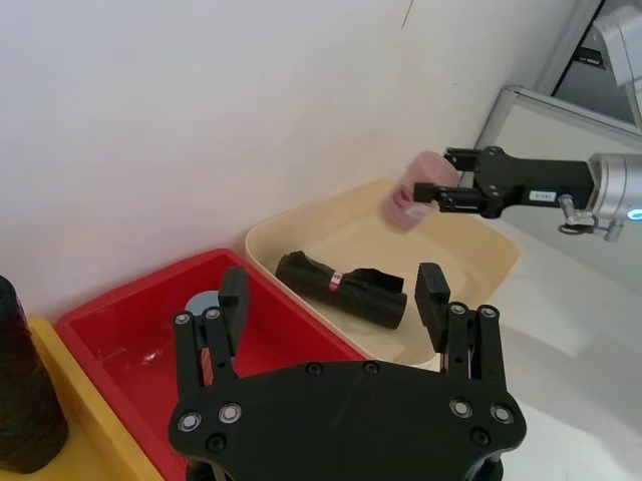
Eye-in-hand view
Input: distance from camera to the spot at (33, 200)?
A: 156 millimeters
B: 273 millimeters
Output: B: 273 millimeters
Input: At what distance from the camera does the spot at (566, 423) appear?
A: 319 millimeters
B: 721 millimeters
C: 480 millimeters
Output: C: 480 millimeters
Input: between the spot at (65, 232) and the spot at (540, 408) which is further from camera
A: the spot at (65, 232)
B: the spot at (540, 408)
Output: B: the spot at (540, 408)
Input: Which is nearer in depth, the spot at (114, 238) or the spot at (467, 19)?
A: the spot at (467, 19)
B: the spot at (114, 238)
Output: B: the spot at (114, 238)
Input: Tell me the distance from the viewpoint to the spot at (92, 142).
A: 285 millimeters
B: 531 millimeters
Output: A: 285 millimeters
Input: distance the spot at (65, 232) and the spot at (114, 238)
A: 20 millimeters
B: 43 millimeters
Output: B: 43 millimeters
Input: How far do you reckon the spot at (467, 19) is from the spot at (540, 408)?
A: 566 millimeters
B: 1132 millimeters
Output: A: 566 millimeters
